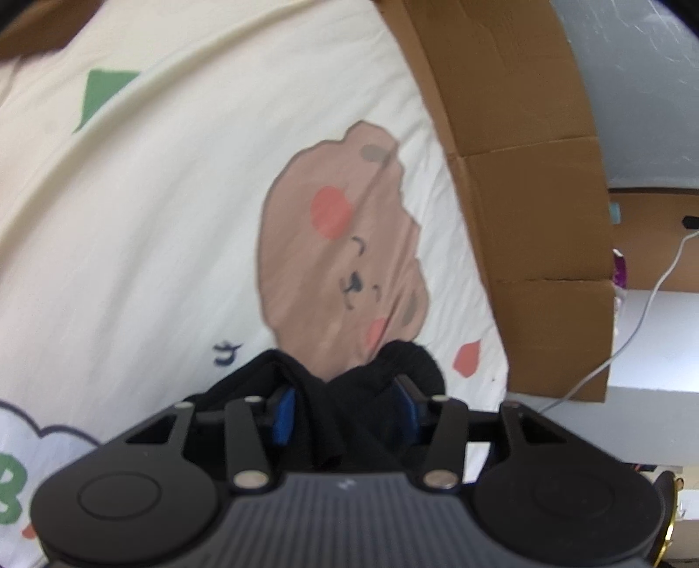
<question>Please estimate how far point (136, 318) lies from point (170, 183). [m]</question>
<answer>The actual distance between point (136, 318) and point (170, 183) is close to 0.063 m.</answer>
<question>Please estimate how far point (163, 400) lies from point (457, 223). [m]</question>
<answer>The actual distance between point (163, 400) and point (457, 223) is close to 0.323 m.</answer>
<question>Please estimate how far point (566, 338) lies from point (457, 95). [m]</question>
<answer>The actual distance between point (566, 338) and point (457, 95) is close to 0.396 m.</answer>
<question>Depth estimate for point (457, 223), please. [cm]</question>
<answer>The camera is separated from point (457, 223) by 33.6 cm.</answer>
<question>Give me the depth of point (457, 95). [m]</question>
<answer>Relative to the camera, point (457, 95) sits at a depth of 0.356 m.</answer>
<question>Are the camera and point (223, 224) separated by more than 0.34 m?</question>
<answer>No.</answer>
